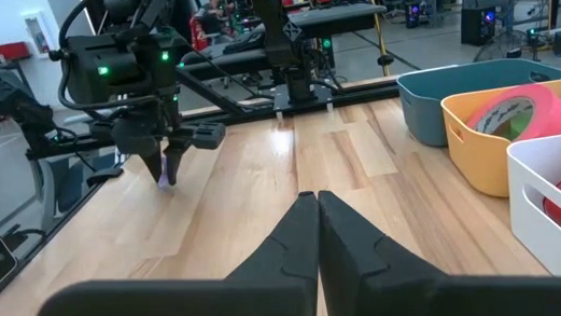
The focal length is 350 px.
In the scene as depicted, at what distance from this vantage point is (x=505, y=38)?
335.6cm

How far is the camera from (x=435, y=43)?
149.85 inches

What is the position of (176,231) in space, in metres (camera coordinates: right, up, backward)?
(-0.128, -0.089, -0.434)

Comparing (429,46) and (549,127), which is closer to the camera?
(549,127)

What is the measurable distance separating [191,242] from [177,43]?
9.93 inches

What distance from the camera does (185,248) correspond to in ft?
1.308

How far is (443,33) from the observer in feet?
13.700

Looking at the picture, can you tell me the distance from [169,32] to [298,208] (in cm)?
42.1

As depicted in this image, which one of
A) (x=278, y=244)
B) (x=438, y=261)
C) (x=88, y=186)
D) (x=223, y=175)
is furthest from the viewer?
(x=88, y=186)

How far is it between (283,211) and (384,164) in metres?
0.161

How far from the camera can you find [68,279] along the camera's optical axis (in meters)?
0.386

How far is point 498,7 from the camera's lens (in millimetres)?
3450

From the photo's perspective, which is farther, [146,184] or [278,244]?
[146,184]

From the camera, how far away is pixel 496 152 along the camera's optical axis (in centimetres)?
33.8

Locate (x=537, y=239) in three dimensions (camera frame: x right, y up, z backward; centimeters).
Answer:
(21.1, -6.7, -28.3)

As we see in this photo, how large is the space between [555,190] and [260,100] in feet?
2.117

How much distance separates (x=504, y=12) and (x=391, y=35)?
1217mm

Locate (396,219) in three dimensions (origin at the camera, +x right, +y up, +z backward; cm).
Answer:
(12.5, -6.6, -37.5)

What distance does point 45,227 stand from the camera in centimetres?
51.0

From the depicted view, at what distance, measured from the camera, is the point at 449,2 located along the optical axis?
424.5cm

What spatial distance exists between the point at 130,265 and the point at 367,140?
38.1 cm

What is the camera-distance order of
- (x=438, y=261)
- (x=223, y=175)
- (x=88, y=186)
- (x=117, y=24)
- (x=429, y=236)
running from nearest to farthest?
(x=438, y=261)
(x=429, y=236)
(x=117, y=24)
(x=223, y=175)
(x=88, y=186)

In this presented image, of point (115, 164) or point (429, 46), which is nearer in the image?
point (115, 164)
